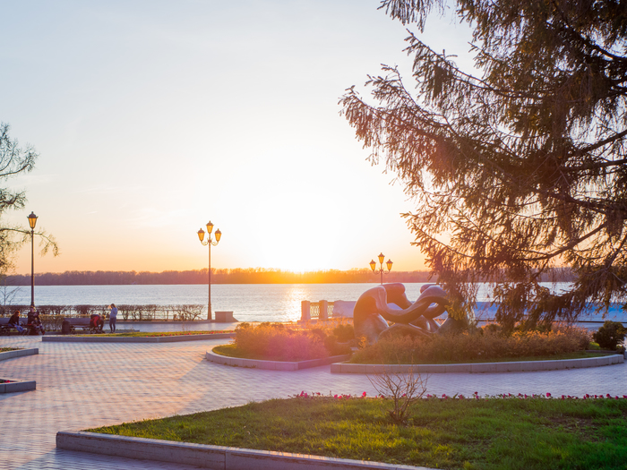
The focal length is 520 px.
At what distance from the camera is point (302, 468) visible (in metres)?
5.54

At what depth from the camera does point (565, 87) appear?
6.57 meters

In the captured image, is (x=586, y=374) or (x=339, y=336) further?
(x=339, y=336)

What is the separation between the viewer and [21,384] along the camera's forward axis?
10.7 metres

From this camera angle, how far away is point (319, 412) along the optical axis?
7.69 m

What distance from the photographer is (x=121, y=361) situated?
50.3ft

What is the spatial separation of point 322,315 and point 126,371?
22872 millimetres

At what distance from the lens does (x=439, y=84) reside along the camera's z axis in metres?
7.00

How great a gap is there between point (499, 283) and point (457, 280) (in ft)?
2.00

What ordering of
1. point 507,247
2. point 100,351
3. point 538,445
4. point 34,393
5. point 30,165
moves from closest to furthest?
point 538,445
point 507,247
point 34,393
point 100,351
point 30,165

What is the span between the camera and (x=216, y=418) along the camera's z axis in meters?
7.55

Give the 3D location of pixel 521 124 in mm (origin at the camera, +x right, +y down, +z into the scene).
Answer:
(2803, -1483, 6934)

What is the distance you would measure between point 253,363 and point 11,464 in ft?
27.5

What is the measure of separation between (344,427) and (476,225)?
3258mm

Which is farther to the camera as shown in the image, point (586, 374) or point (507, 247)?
point (586, 374)

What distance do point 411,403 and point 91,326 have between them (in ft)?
79.5

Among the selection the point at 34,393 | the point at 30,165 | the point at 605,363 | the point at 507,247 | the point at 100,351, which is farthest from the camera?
the point at 30,165

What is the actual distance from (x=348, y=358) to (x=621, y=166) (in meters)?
10.0

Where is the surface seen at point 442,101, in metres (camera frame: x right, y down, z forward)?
(1.80, -1.86, 7.18)

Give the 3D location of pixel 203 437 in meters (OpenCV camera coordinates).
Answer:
(-1.39, 2.56, 6.52)

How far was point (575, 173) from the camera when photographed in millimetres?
6656

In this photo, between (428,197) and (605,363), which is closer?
(428,197)

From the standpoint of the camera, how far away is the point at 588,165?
6598mm
